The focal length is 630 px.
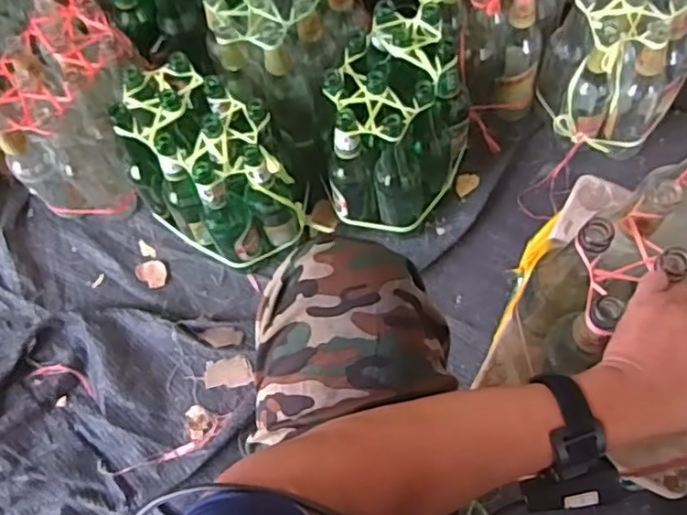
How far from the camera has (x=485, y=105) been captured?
3.729 feet

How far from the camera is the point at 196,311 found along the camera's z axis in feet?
3.470

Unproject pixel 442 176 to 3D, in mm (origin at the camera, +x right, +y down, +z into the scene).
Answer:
(162, -124, 1037)

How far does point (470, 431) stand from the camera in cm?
40.7

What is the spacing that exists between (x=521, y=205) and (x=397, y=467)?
785 mm

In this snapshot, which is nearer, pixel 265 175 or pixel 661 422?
pixel 661 422

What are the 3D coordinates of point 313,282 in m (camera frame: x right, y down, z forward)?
(-0.022, 0.022, 0.500)

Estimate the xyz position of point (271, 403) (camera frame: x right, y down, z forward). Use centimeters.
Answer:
(-5.7, 11.9, 50.0)

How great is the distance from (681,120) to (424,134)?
1.782 feet

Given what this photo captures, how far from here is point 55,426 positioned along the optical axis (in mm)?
999

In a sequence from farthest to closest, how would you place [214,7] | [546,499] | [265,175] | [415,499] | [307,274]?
1. [214,7]
2. [265,175]
3. [307,274]
4. [546,499]
5. [415,499]

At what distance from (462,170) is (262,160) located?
0.402m

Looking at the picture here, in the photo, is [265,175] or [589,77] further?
[589,77]

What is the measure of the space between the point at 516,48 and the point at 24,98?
28.67 inches

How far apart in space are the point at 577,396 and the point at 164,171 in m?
0.674

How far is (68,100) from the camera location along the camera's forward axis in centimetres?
93.6

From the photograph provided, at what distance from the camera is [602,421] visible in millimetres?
415

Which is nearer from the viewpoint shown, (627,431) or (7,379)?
(627,431)

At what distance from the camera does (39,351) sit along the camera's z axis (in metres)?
1.031

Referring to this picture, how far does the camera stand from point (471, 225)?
3.523 ft

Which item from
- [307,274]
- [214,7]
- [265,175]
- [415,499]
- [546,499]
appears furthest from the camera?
[214,7]

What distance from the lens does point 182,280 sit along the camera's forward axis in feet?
3.573

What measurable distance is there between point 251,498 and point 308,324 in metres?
0.160
